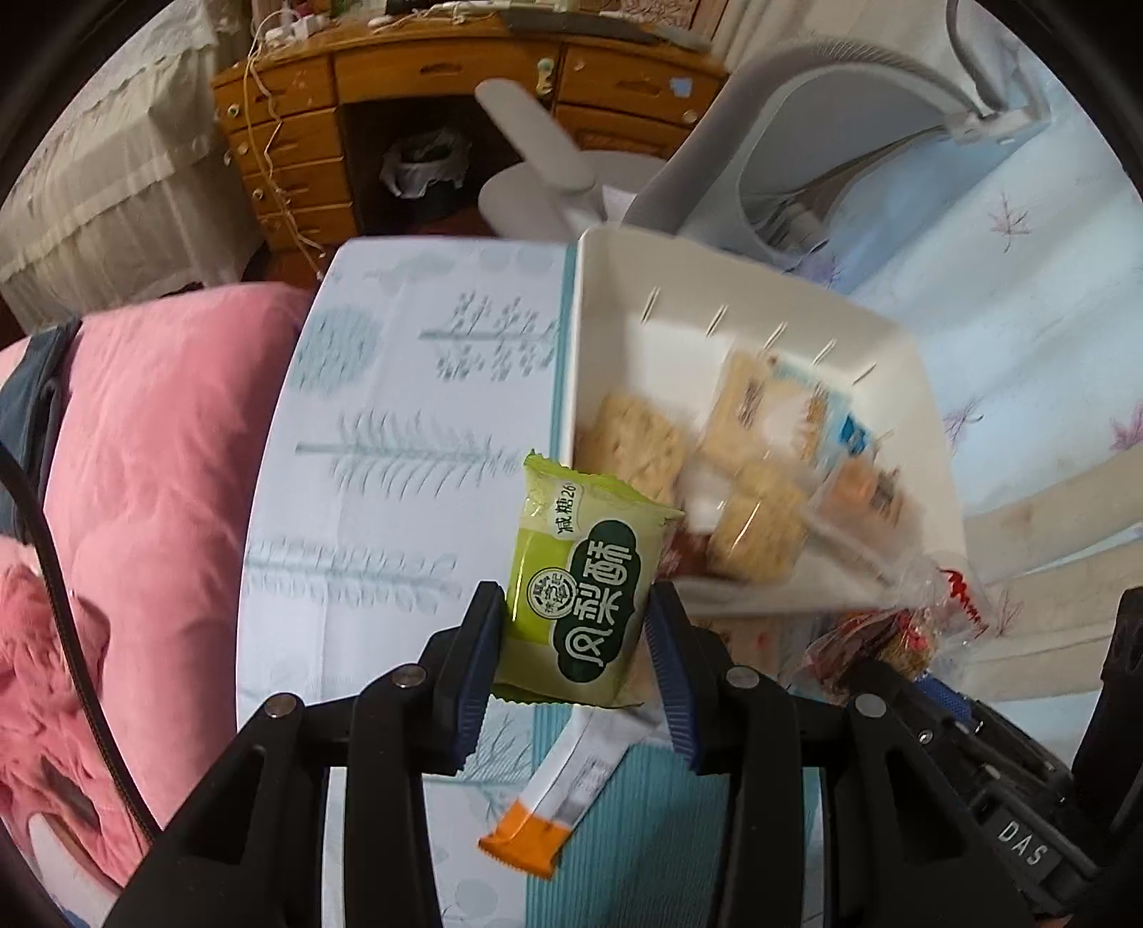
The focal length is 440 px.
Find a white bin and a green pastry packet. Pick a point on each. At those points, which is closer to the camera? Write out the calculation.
White bin: pixel (921, 399), depth ~ 28.4 cm
Green pastry packet: pixel (583, 588), depth ~ 11.3 cm
Compare the depths: 11.3 < 28.4
Answer: green pastry packet
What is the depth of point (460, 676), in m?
0.079
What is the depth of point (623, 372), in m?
0.321
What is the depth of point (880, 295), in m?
0.407
